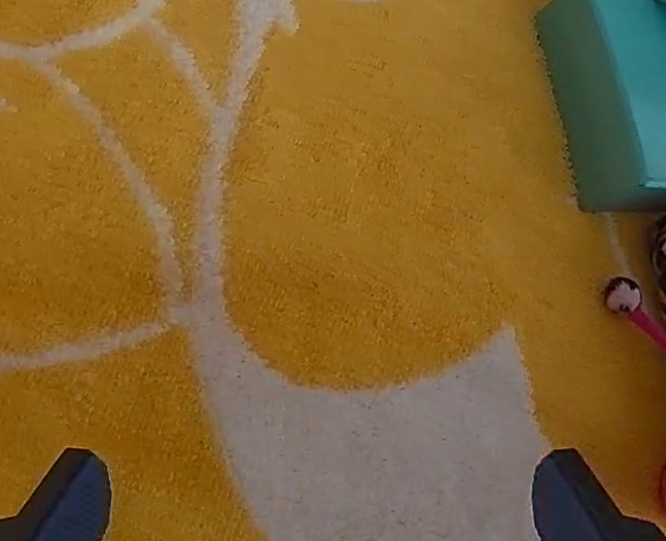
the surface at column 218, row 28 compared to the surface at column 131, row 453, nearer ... The surface at column 131, row 453
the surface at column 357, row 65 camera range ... 0.19 metres
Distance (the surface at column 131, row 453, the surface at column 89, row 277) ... 0.05 metres
